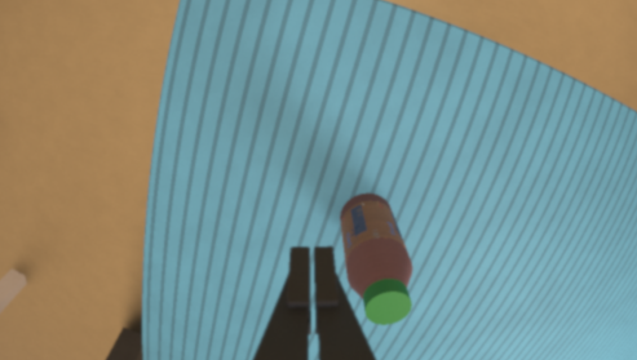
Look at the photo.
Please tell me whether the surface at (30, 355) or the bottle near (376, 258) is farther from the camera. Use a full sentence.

Of the surface at (30, 355) and the bottle near (376, 258), the one with the larger depth is the surface at (30, 355).

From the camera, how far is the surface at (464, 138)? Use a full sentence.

Seen from the camera, the surface at (464, 138) lies at a depth of 30.5cm.

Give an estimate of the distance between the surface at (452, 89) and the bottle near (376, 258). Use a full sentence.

The vector from the surface at (452, 89) to the bottle near (376, 258) has a length of 15.1cm.

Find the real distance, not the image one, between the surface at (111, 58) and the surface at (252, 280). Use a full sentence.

As the crow flies, the surface at (111, 58) to the surface at (252, 280) is 84.5cm.

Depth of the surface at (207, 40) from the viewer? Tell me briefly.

The surface at (207, 40) lies at roughly 26.8cm from the camera.

